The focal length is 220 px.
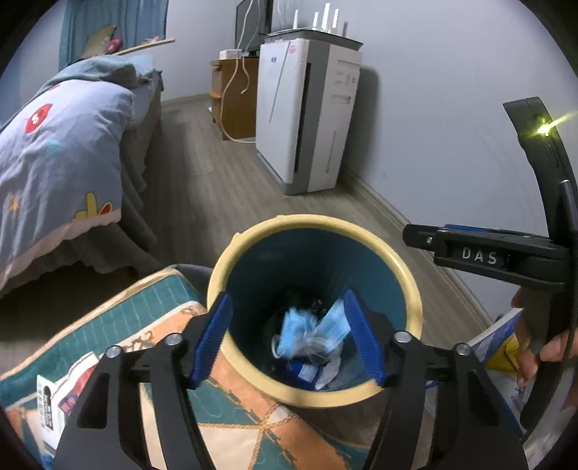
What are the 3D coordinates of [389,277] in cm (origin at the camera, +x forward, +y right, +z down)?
(29.3, 14.3, 5.5)

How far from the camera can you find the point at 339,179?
91.9 cm

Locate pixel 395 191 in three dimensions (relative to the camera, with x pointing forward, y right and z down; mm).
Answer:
(685, 359, -163)

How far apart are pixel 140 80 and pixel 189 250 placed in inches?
24.61

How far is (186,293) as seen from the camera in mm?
254

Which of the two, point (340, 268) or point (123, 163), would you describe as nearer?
point (340, 268)

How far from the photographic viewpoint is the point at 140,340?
0.198 metres

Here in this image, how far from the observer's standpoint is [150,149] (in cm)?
108.4

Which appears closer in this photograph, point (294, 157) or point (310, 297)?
point (310, 297)

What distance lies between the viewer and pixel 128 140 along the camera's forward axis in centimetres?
47.4

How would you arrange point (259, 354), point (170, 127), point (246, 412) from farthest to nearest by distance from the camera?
1. point (170, 127)
2. point (259, 354)
3. point (246, 412)

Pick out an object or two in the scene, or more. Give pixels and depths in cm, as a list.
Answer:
- yellow-rimmed bin [411, 289]: 25.3 cm
- patterned rug [151, 318]: 21.9 cm

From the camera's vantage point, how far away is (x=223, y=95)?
3.197ft

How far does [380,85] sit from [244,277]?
28.63 inches

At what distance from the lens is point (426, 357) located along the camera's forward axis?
6.2 centimetres

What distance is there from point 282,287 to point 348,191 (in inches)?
24.39

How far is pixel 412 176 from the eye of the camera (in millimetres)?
602

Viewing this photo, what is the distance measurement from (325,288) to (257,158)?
804 mm
